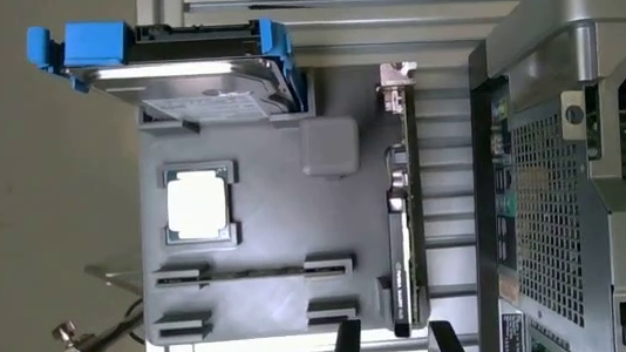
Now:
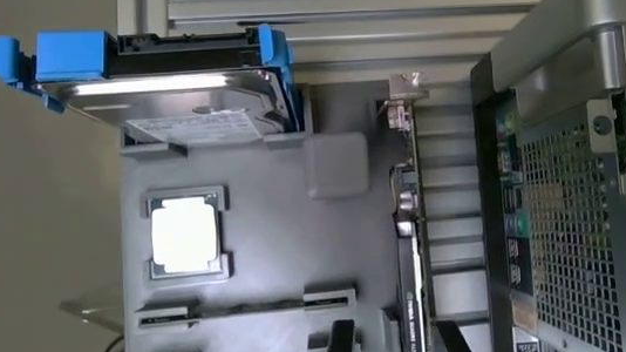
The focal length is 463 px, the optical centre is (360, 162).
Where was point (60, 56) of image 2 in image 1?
[86, 45]
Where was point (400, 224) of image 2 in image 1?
[391, 200]
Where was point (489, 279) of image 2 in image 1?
[478, 254]
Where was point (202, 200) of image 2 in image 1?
[213, 173]
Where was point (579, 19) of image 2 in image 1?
[557, 15]
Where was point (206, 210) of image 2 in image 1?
[217, 183]
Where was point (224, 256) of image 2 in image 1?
[233, 225]
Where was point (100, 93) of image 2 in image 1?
[120, 77]
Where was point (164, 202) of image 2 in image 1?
[179, 174]
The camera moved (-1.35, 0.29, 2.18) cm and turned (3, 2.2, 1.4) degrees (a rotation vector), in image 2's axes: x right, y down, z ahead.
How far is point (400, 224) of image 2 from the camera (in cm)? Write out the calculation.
Match in image 1: (391, 200)
Lens distortion: small
Without the rotation = (391, 200) rotated by (-3, -2.2, -1.4) degrees = (375, 224)
Parallax in x = 375 − 400 = -25 px
Pixels from centre = 375 − 360 = 15 px
Depth = (focal length × move right − pixels from centre × move ahead) ÷ parallax = (463 × (-1.35) − 15 × 2.18) ÷ (-25) = (-625.05 − 32.7) ÷ (-25) = -657.75 ÷ (-25) = 26.3 cm
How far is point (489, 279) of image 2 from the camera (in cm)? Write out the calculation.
Match in image 1: (478, 254)
Lens distortion: small
Without the rotation = (478, 254) rotated by (-3, -2.2, -1.4) degrees = (463, 276)
Parallax in x = 463 − 489 = -26 px
Pixels from centre = 463 − 360 = 103 px
Depth = (focal length × move right − pixels from centre × move ahead) ÷ parallax = (463 × (-1.35) − 103 × 2.18) ÷ (-26) = (-625.05 − 224.54) ÷ (-26) = -849.59 ÷ (-26) = 32.7 cm
